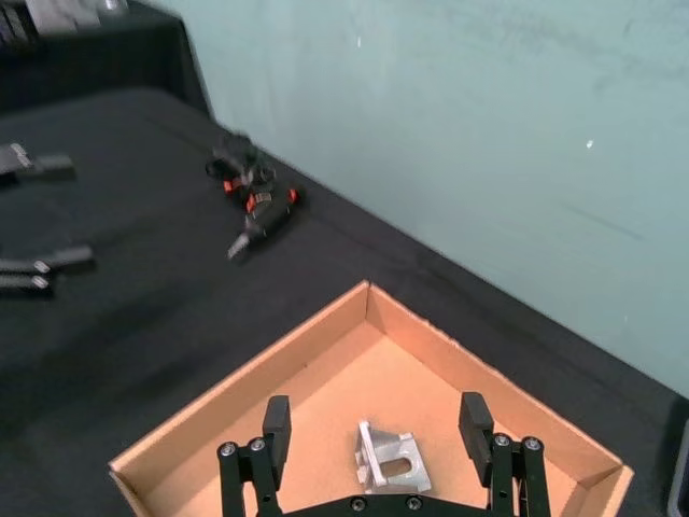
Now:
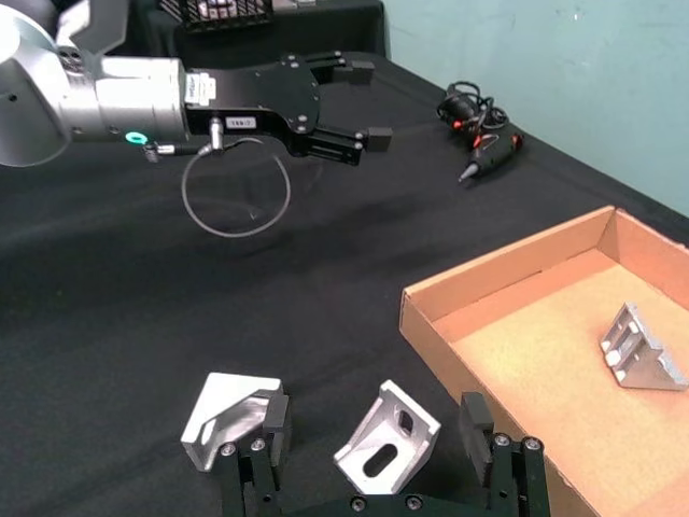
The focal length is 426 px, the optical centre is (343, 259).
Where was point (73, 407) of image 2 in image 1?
out of view
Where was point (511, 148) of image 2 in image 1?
[288, 206]
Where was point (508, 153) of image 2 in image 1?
[283, 214]
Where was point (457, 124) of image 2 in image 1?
[226, 186]
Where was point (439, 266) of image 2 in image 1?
[195, 382]
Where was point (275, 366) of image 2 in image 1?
out of view
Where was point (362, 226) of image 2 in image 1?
[107, 343]
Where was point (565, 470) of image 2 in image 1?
out of view
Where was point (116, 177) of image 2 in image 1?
out of view
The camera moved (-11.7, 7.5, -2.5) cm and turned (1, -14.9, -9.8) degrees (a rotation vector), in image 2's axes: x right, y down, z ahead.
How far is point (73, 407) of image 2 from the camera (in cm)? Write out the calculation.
In image 1: out of view, so can't triangulate
Estimated depth ≈ 25.1 cm
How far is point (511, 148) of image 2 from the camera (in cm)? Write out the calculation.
In image 1: (288, 206)
Lens distortion: small
With the camera's turn undone = (288, 206) rotated by (-1, 14.9, 9.8) degrees = (408, 214)
Shift in x = 408 - 511 = -103 px
Pixels from centre = 408 - 343 = 65 px
Depth = (focal length × move right - pixels from centre × move ahead) / shift = (426 × (-11.7) - 65 × (-2.5)) / (-103) = (-4984.2 - (-162.5)) / (-103) = -4821.7 / (-103) = 46.8 cm
